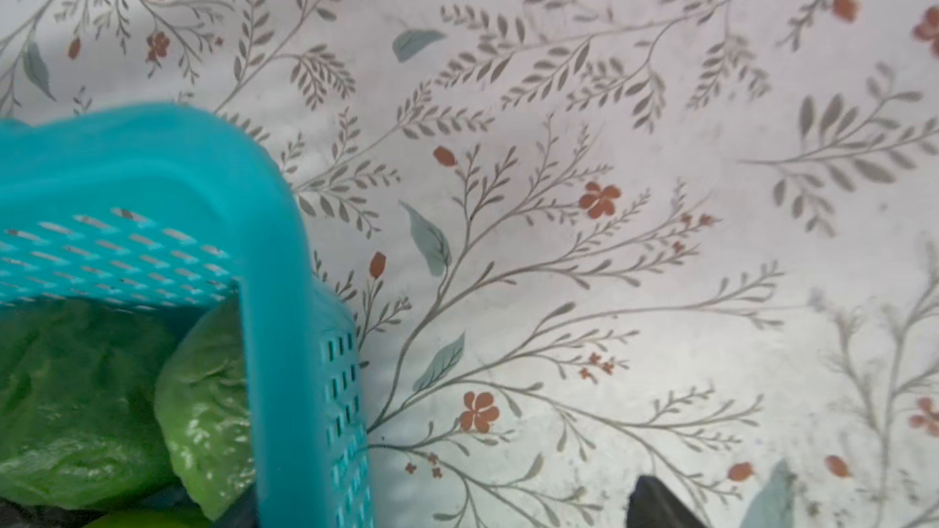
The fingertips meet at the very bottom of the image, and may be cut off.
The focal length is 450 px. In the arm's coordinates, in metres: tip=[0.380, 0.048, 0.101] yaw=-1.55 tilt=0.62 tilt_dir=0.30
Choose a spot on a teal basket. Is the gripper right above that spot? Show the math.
Teal basket: pixel (273, 273)
Where the gripper would land: (499, 420)
Gap right in the picture ≈ -0.032 m
Gap up in the picture ≈ 0.045 m
Picture right, in the arm's axes = (cos(yaw), sin(yaw)) = (cos(-1.55), sin(-1.55)) = (0.021, -1.000)
Picture up, in the arm's axes = (-sin(yaw), cos(yaw)) = (1.000, 0.021)
Move = gap right × picture right + gap up × picture up = -0.032 × (0.021, -1.000) + 0.045 × (1.000, 0.021) = (0.044, 0.033) m
Goal = tip + move = (0.380, 0.048) + (0.044, 0.033) = (0.424, 0.081) m
Distance to move = √(0.044² + 0.033²) = 0.055 m
Lined up (within 0.02 m)? 0.055 ≥ 0.02, so no
